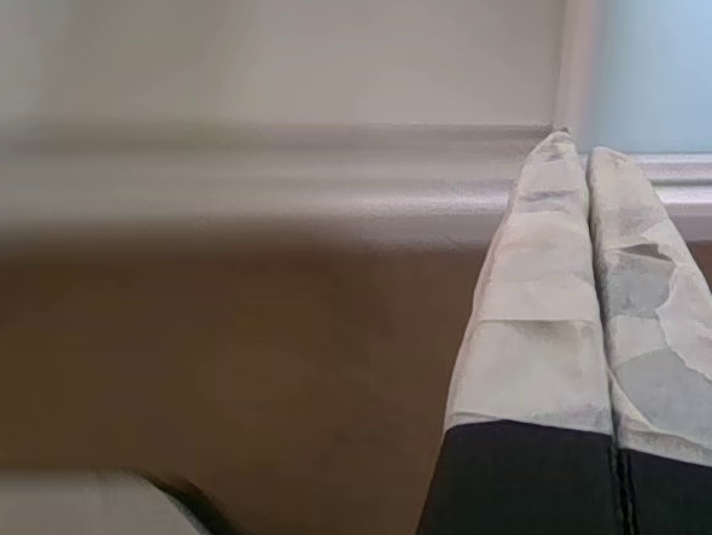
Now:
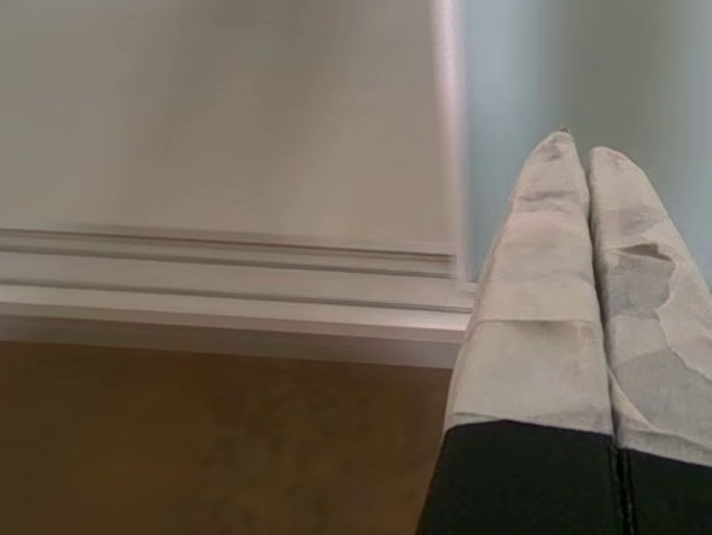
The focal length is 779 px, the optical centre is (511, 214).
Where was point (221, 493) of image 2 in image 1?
[344, 382]
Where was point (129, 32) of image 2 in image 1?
out of view
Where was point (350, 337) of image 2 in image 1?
[452, 222]
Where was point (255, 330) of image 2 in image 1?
[354, 221]
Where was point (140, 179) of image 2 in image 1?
[208, 72]
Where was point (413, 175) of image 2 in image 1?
[493, 50]
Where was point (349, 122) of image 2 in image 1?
out of view
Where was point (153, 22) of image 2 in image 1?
out of view
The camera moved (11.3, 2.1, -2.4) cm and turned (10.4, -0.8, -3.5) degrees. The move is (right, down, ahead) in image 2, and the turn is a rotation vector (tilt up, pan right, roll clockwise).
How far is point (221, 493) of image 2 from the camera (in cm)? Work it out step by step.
Match in image 1: (344, 382)
Lens distortion: small
Corrected for the turn = (344, 382) rotated by (-10.4, 0.8, 3.5) degrees = (331, 526)
Parallax in x = 331 - 221 = 110 px
Pixels from centre = 331 - 511 = -180 px
Depth = (focal length * move right - pixels from centre * move ahead) / parallax = (779 * 11.3 - (-180) * (-2.4)) / 110 = (8802.7 - 432) / 110 = 8370.7 / 110 = 76.1 cm
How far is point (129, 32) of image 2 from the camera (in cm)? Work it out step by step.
Match in image 1: out of view, so can't triangulate
Depth ~ 104.6 cm
